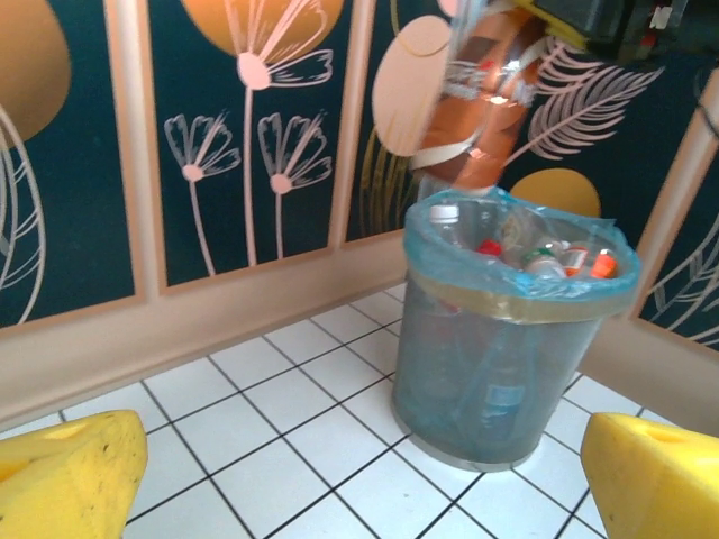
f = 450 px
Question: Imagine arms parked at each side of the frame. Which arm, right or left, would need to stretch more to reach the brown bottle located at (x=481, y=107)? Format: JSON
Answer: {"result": "left"}

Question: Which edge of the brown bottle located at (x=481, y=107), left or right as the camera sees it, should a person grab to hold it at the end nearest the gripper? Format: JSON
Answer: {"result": "left"}

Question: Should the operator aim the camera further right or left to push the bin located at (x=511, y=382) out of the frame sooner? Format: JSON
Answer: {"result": "left"}

